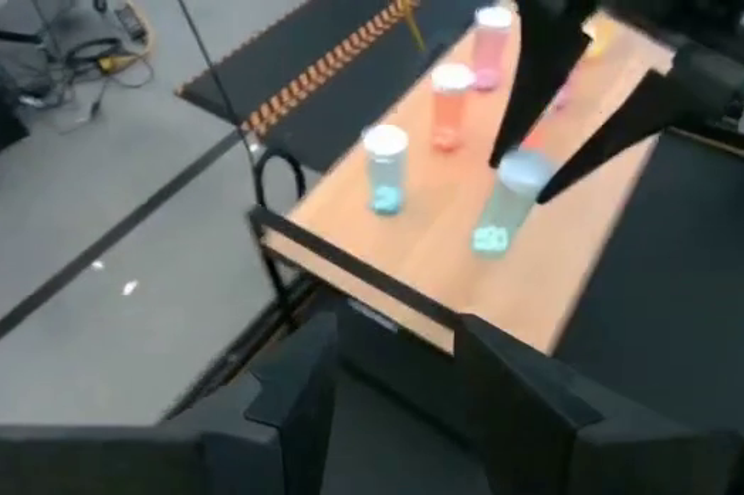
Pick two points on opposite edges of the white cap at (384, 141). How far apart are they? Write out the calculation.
Actual span: about 2.7 cm
Edges: (364, 141), (408, 141)
Span in the image = 408 - 364 = 44 px
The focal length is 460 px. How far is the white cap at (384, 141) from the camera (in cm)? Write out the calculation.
Distance from the camera = focal length * actual span / span in the image = 460 * 2.7 / 44 = 28.2 cm
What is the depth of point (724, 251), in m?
0.462
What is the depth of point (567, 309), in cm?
27.9
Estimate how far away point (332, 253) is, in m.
0.276
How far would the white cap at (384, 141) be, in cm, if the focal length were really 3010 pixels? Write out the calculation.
Distance from the camera = focal length * actual span / span in the image = 3010 * 2.7 / 44 = 184.7 cm
